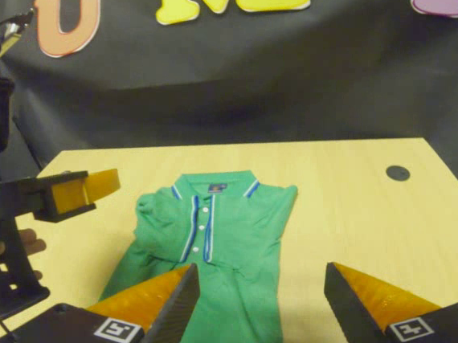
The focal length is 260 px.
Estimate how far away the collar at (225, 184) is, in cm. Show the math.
Real span ≈ 17.8 cm
Endpoints: (170, 187), (258, 183)
Apparent span = sqrt((258 - 170)^2 + (187 - 183)^2) = 88 px
Depth = focal length * real span / apparent span = 260 * 17.8 / 88 = 52.6 cm
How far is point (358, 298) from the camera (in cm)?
9.8
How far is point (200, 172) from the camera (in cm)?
55.4
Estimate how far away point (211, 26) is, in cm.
48.3
